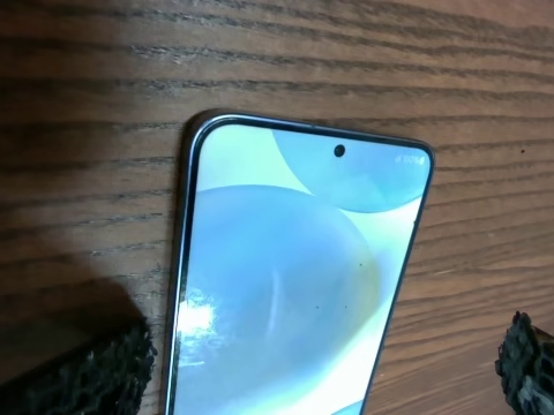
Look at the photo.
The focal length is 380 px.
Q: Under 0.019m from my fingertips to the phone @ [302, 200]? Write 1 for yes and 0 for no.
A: 0
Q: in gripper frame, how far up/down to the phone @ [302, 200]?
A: 0.030m up
